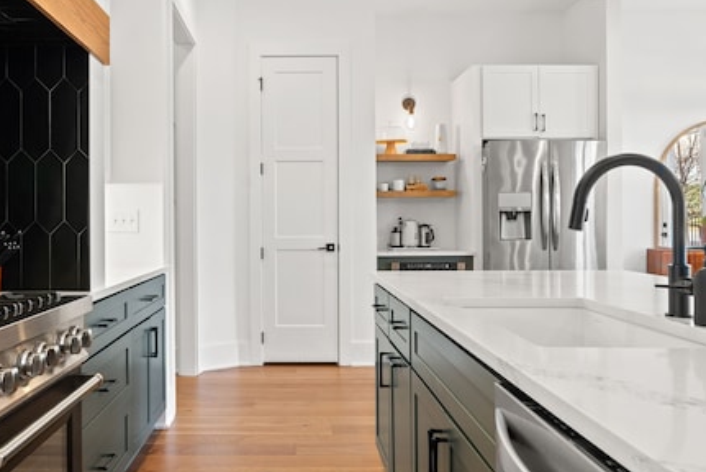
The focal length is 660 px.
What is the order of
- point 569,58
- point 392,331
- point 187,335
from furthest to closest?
point 569,58 > point 187,335 > point 392,331

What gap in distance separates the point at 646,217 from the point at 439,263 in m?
2.04

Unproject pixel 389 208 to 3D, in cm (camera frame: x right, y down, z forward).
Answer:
(30, -24, 577)

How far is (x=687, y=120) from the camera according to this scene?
5958 millimetres

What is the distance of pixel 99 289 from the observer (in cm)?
235

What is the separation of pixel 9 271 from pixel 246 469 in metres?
1.32

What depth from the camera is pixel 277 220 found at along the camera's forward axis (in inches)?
195

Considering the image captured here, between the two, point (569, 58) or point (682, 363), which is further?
point (569, 58)

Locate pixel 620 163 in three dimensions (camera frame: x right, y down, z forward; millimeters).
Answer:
(599, -167, 1542)

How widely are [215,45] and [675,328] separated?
405 centimetres

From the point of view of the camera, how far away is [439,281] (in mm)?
2492

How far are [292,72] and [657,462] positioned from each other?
4.54 metres

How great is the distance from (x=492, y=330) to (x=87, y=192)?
1701 mm

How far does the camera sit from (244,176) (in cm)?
490

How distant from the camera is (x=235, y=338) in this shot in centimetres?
492

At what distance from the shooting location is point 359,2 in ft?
16.2

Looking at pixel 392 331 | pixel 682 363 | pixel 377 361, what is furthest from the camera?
pixel 377 361

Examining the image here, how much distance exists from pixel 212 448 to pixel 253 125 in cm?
249

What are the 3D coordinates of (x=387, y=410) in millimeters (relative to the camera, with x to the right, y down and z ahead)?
(125, 659, 2559)

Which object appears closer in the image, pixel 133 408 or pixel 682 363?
pixel 682 363

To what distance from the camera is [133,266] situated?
3278 millimetres

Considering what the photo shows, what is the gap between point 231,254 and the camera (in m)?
4.85

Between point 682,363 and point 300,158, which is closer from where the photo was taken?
point 682,363
